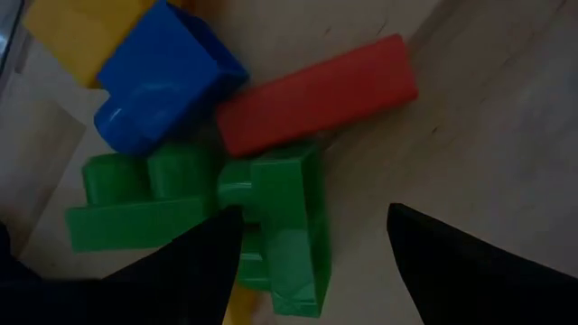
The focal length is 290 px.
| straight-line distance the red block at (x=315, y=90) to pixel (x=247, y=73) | 3.2 centimeters |
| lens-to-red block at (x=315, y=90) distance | 11.3 centimeters |
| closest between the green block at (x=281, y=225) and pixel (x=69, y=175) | the green block at (x=281, y=225) |
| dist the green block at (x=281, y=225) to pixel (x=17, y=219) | 16.7 centimeters |
